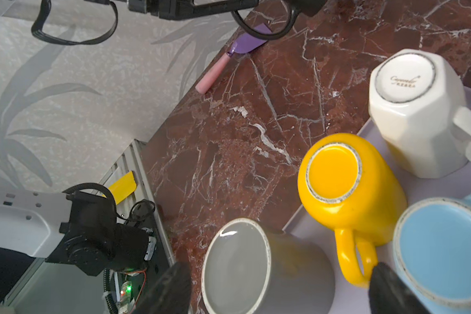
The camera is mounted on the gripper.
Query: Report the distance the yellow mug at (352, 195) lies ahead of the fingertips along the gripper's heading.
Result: Looks like 106 mm.
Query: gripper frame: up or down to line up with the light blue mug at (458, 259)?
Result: Move the gripper down.
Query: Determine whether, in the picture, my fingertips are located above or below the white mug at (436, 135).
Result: In the picture, the fingertips are below the white mug at (436, 135).
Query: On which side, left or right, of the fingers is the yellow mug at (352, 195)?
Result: From what I can see, right.
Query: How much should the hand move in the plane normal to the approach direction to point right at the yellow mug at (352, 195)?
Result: Shift 63 mm to the right and 62 mm down.
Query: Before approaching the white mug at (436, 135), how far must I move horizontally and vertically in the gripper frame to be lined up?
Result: In the tool frame, pointing the fingers straight at the white mug at (436, 135) calls for a shift of 133 mm to the right and 26 mm down.
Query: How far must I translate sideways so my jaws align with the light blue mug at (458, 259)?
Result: 108 mm to the right, roughly.
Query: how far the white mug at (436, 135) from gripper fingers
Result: About 187 mm straight-line.
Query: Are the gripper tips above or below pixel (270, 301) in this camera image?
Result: In the camera image, the gripper tips are above pixel (270, 301).
